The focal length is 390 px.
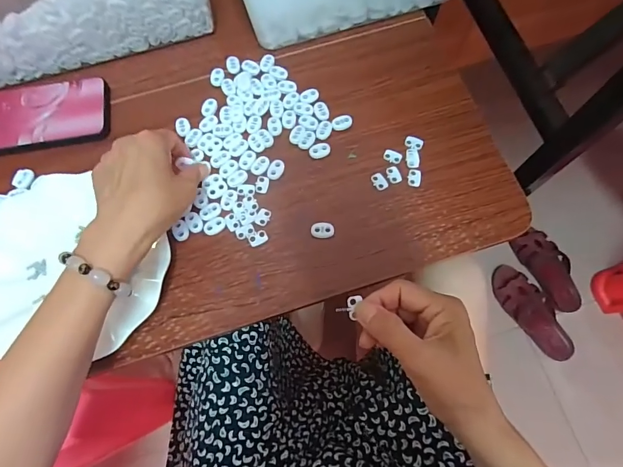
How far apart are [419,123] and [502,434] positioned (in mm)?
304

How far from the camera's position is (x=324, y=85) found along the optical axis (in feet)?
1.46

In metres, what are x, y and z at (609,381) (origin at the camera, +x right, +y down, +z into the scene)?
(0.679, 0.337, 0.893)

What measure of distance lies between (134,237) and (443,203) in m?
0.29

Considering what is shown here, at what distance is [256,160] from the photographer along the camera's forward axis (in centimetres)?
41.6

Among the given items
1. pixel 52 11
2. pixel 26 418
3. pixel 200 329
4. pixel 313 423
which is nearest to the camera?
pixel 26 418

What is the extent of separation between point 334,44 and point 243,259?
28.5 centimetres

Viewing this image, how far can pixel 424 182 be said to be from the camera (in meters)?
0.41

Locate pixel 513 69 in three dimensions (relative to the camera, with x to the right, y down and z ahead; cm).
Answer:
(25.5, -20.7, 49.4)

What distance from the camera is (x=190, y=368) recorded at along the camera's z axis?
0.57 m

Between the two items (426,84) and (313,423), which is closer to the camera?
(426,84)

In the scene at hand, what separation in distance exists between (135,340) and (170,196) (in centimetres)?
14.7

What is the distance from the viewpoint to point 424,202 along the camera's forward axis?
1.328ft

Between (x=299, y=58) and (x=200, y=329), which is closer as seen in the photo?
(x=200, y=329)

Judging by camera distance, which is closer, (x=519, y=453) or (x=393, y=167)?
(x=519, y=453)

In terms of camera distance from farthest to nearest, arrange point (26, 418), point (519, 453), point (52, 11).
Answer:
point (52, 11) → point (519, 453) → point (26, 418)

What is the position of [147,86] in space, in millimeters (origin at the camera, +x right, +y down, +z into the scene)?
(-196, -176, 465)

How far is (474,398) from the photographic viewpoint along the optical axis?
274 mm

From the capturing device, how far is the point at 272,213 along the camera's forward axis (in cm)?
40.2

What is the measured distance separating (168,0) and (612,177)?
126.9 cm

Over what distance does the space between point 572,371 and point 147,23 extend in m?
1.14

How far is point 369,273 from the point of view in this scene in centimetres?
38.1

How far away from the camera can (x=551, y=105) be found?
46.9cm
